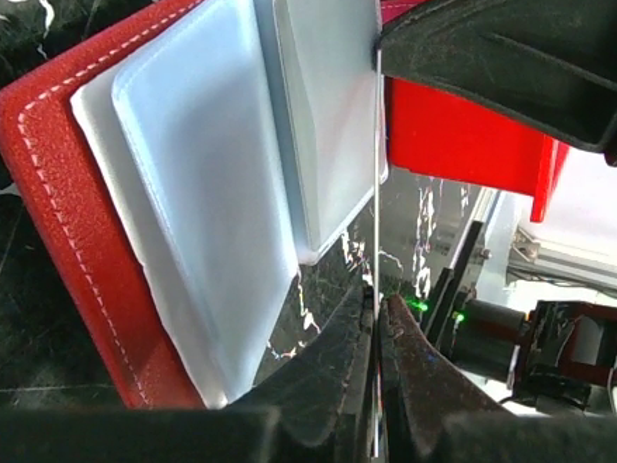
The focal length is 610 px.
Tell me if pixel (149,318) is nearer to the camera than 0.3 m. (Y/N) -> Y
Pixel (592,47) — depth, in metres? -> 0.175 m
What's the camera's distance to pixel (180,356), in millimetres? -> 140 mm
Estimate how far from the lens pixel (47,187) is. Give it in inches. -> 4.1 in
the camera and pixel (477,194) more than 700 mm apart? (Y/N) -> N
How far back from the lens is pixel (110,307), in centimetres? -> 12.1 cm
